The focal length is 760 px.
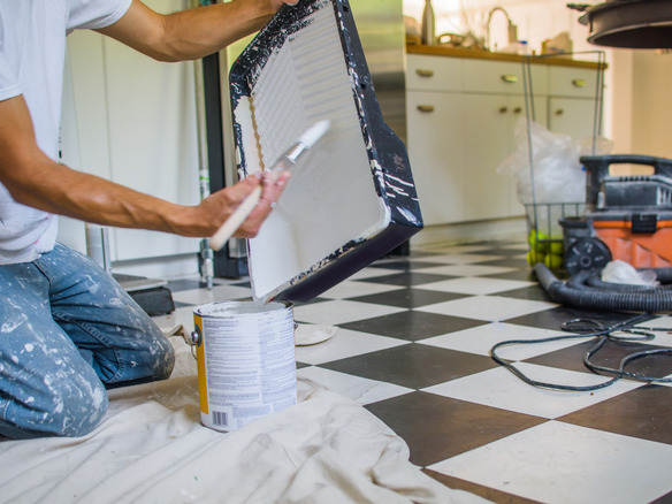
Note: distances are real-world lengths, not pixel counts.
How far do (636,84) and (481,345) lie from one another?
404 centimetres

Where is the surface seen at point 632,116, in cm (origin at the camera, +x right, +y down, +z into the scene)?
(192, -88, 490)

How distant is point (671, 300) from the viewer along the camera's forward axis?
1622mm

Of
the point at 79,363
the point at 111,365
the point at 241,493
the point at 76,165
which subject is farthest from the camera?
the point at 76,165

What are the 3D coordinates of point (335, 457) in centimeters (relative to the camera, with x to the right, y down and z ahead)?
(0, 22, 81)

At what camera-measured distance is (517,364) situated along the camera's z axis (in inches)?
50.5

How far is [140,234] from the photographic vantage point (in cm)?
236

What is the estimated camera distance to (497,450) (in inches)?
34.8

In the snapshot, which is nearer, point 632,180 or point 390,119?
point 632,180

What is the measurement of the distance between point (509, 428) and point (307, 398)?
0.27 metres

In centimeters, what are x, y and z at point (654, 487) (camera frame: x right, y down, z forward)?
(32, 24, 76)

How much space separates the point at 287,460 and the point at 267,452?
24 mm

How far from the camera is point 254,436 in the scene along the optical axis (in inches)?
35.3

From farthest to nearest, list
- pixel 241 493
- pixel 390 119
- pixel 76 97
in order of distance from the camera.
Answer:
pixel 390 119, pixel 76 97, pixel 241 493

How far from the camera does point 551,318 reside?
1.67m

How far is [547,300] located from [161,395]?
1081mm

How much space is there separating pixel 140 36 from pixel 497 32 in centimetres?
372

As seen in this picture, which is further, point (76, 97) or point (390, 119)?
point (390, 119)

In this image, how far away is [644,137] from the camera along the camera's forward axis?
4.88 metres

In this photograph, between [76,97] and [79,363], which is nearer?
[79,363]

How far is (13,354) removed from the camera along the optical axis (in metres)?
0.94

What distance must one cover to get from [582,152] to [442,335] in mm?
1183

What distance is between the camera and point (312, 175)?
1095mm
